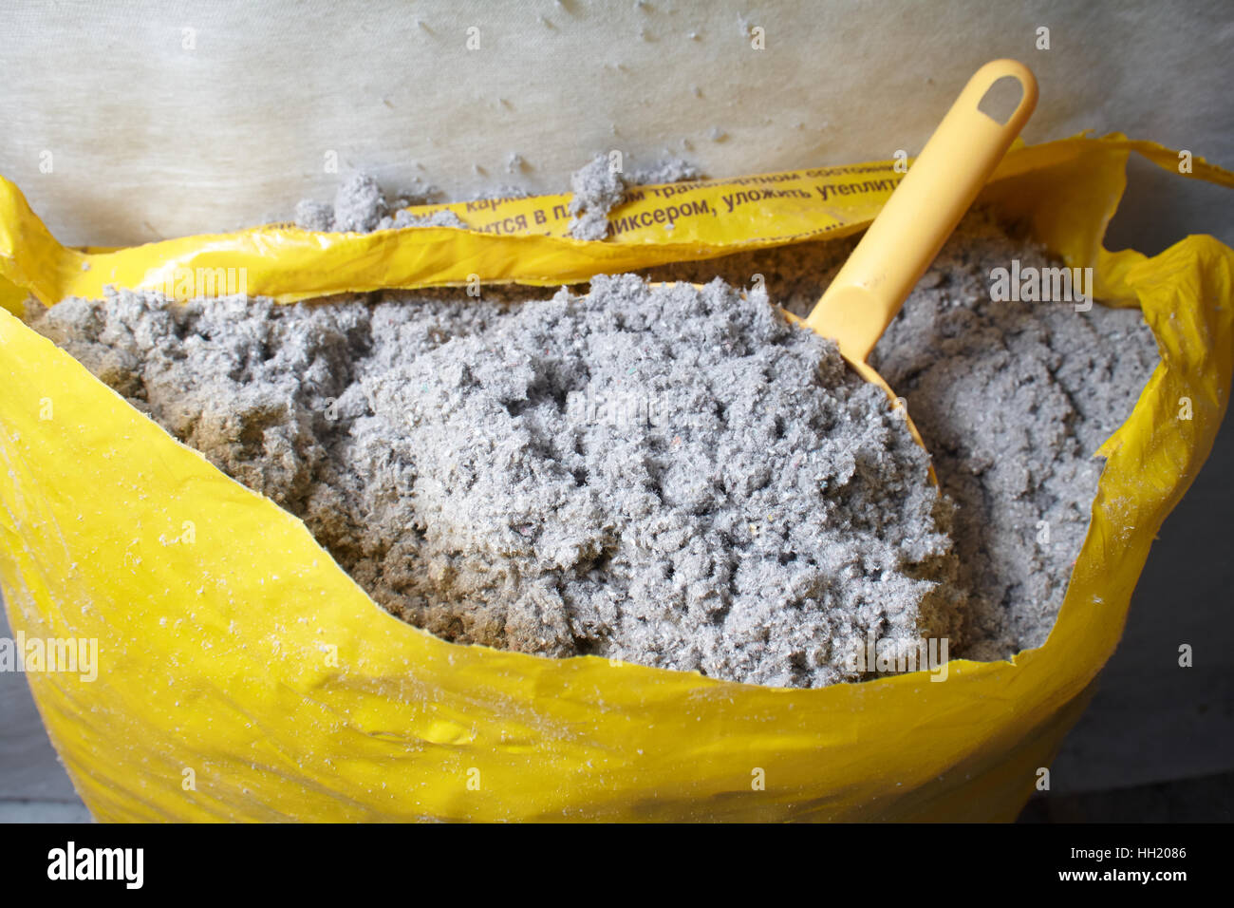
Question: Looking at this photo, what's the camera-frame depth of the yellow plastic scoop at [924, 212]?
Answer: 40.7 cm

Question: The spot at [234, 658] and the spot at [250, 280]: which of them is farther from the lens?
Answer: the spot at [250, 280]

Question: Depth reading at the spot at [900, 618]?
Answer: 36.6 cm

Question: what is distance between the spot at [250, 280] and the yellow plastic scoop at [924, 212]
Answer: 26.0 cm

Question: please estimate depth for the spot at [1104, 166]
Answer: 46.5 cm

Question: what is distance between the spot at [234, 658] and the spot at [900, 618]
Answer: 22.1 cm

